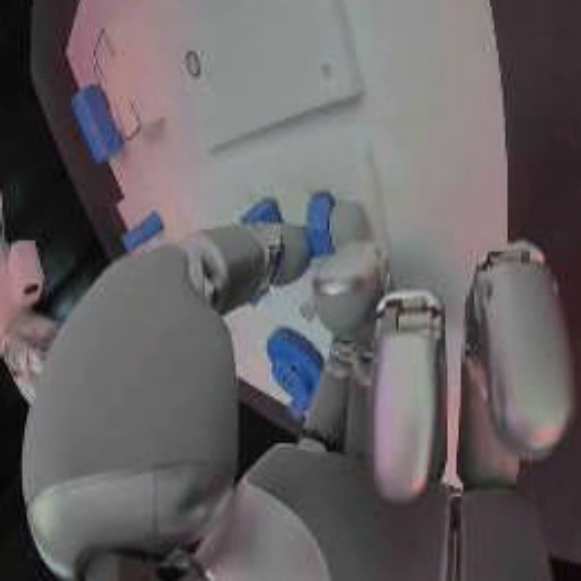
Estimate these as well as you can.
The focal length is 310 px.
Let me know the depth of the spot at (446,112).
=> It's about 9.1 centimetres away.
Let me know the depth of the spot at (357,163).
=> It's about 12.1 centimetres away.
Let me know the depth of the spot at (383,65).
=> It's about 9.5 centimetres away.
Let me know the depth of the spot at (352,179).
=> It's about 12.5 centimetres away.
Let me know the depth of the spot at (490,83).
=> It's about 7.7 centimetres away.
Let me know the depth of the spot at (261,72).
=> It's about 12.2 centimetres away.
